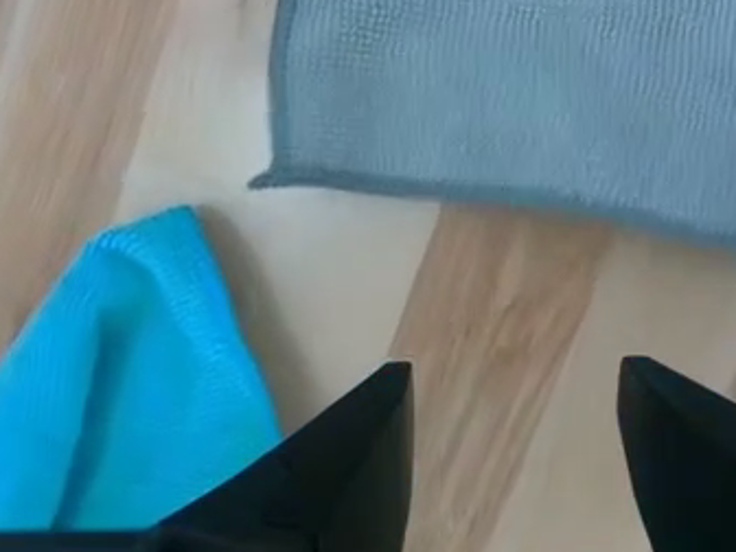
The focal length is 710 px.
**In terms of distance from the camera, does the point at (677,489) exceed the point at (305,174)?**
No

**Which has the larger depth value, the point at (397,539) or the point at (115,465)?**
The point at (115,465)

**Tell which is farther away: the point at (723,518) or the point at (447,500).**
The point at (447,500)

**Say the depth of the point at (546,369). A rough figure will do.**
190 millimeters

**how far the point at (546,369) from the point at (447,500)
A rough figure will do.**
48 millimeters

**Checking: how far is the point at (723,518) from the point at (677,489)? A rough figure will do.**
11 millimeters

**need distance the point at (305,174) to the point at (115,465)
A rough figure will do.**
98 millimeters

